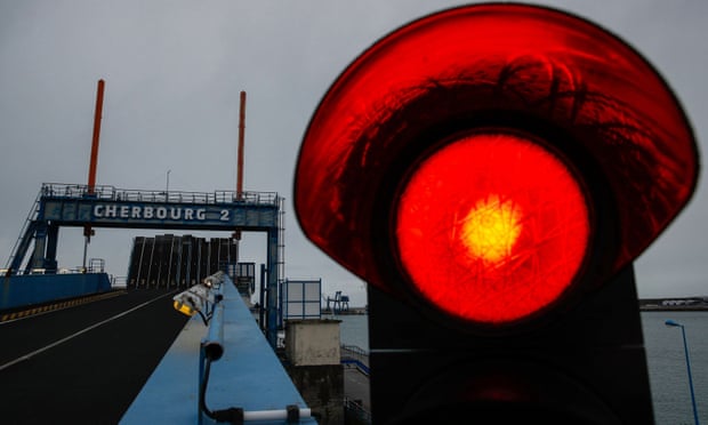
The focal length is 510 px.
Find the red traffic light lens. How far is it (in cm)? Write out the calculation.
Location: (492, 227)
Opposite edges: (399, 246), (588, 209)
Size in the image = sqrt((588 - 399)^2 + (246 - 209)^2) = 193 px
Physical size: about 20.0 cm
Distance from the camera = focal length * physical size / size in the image = 510 * 20.0 / 193 = 52.8 cm
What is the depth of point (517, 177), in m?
0.52
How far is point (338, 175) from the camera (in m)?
0.62
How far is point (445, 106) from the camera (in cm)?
58.0
